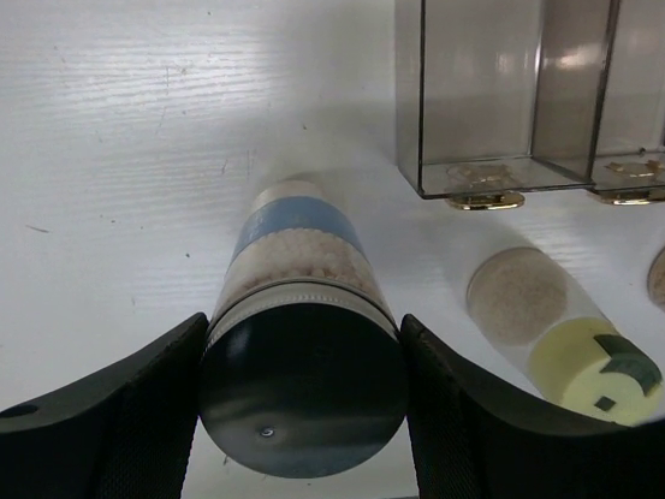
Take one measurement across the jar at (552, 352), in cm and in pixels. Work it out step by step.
Real size ≈ 5.0 cm
Edges: (528, 377), (598, 308)
Size in pixels = √((598 − 528)² + (377 − 308)²) = 98 px
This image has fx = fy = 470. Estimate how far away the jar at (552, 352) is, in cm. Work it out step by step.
Distance = focal length × real size / size in pixels = 470 × 5.0 / 98 = 24.0 cm
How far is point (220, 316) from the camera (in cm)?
12.8
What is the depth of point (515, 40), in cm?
24.9
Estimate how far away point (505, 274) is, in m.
0.28
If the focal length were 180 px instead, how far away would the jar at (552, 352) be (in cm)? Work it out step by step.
Distance = focal length × real size / size in pixels = 180 × 5.0 / 98 = 9.2 cm
